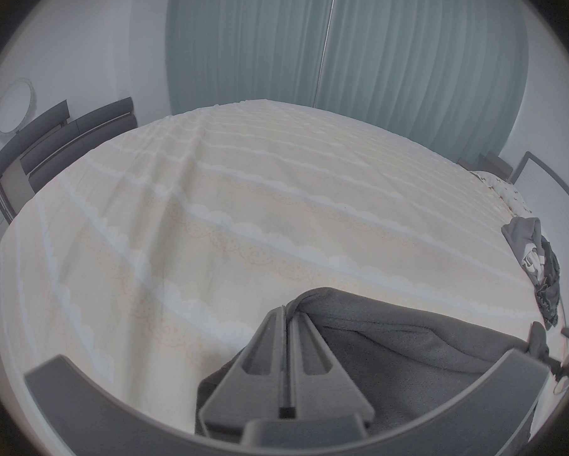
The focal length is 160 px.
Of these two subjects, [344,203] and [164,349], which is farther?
[344,203]

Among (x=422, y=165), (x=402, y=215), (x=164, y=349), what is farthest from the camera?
(x=422, y=165)

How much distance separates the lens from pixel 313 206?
0.169 m

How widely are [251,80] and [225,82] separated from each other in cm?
26.8

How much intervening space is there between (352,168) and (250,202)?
186 mm

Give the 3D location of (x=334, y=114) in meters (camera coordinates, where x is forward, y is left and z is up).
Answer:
(0.766, -0.274, 0.629)

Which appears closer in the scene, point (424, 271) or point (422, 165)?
point (424, 271)

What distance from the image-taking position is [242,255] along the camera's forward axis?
118 millimetres

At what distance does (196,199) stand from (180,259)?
7.0 cm

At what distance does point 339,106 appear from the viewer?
102.8 cm

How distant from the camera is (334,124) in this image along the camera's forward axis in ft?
1.711

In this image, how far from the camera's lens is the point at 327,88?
37.71 inches

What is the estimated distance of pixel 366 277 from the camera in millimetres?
117

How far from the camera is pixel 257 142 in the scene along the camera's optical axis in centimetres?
27.5

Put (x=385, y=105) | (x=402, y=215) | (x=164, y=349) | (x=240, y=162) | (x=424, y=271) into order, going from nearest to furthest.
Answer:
(x=164, y=349) → (x=424, y=271) → (x=402, y=215) → (x=240, y=162) → (x=385, y=105)

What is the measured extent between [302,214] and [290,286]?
2.97 inches

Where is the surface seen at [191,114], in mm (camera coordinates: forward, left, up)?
(445, 322, 393)

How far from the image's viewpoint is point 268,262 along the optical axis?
11.7 cm

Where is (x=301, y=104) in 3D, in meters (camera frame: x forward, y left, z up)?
(1.098, -0.133, 0.980)

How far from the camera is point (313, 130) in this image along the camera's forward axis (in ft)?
1.276

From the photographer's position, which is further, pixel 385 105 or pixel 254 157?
pixel 385 105

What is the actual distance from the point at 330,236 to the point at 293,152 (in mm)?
181
